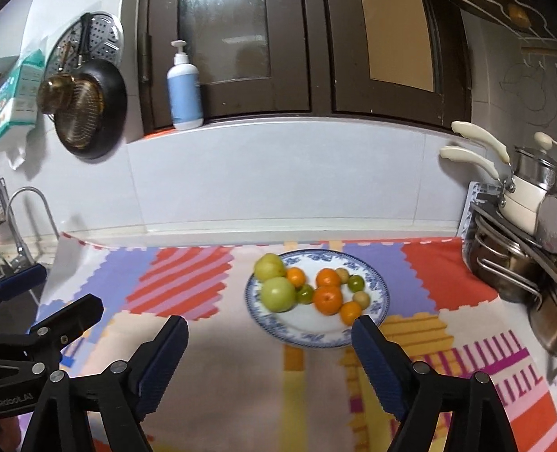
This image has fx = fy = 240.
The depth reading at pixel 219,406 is 0.195 m.
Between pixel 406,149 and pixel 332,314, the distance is 0.325 m.
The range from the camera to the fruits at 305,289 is 0.332 m.
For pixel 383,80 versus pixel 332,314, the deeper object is pixel 383,80.
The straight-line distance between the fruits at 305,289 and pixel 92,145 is 0.488 m.
